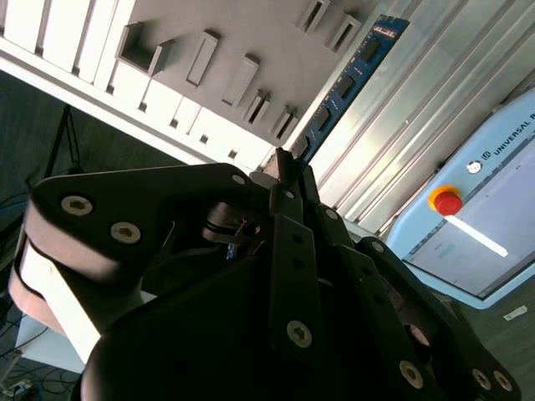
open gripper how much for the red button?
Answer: 2.8 cm
